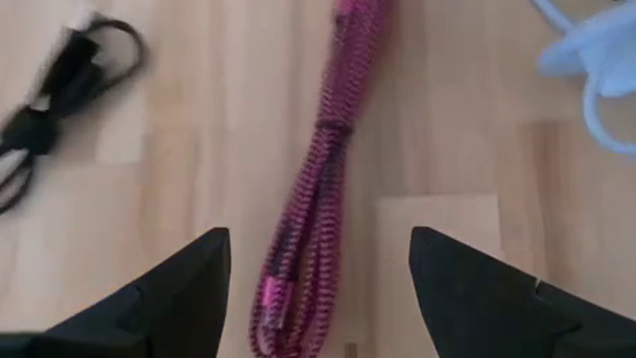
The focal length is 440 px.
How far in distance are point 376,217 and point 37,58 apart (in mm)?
169

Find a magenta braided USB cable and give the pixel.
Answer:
(324, 168)

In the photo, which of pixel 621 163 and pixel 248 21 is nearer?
pixel 621 163

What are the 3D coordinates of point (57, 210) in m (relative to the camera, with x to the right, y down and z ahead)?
(-0.110, 0.013, 0.177)

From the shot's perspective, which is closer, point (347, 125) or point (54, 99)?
point (347, 125)

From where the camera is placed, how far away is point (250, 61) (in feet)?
0.575

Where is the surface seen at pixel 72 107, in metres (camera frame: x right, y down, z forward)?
(-0.105, -0.030, 0.179)

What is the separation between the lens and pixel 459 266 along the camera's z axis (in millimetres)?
86

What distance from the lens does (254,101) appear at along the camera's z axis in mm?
172

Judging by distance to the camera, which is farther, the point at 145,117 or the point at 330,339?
the point at 145,117

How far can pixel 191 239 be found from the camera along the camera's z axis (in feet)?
0.545

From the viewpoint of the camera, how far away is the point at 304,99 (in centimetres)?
16.9

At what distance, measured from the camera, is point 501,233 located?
0.494 feet

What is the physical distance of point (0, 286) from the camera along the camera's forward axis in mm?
175

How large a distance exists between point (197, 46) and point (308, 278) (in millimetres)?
106

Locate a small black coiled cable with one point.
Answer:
[37,122]

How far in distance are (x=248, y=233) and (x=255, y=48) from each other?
0.075 metres

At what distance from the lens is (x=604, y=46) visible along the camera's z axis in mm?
134

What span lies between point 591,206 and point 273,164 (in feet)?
0.354
